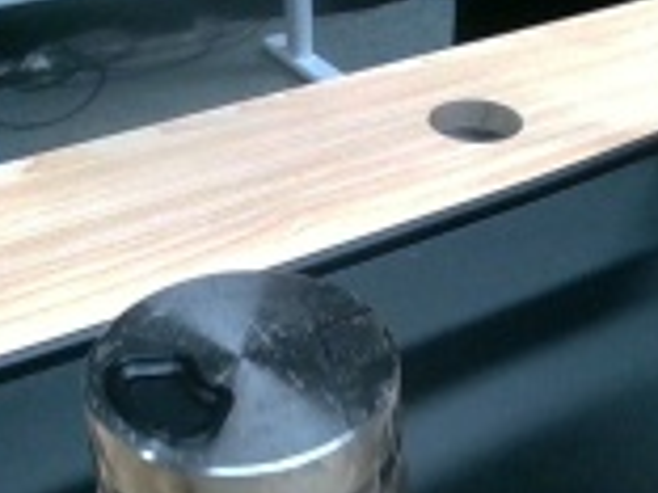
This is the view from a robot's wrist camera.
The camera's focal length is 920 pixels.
Depth comparison of the surface at (288, 107) and the surface at (208, 82): the farther is the surface at (208, 82).
Measured from the camera, the farther of the surface at (166, 402) and the surface at (284, 246) is the surface at (284, 246).
The camera sees the surface at (478, 368) at a depth of 31.5 centimetres.
Checking the surface at (617, 27) against the surface at (605, 474), the farther from the camera turns out to be the surface at (617, 27).
A straight line from the surface at (288, 107) to the surface at (208, 82) would be 159.3 centimetres long.
The direct distance between the surface at (617, 27) and the surface at (166, 402) works out to 52.1 centimetres.
The estimated distance from the surface at (605, 474) to the surface at (284, 246) is 17.5 centimetres.
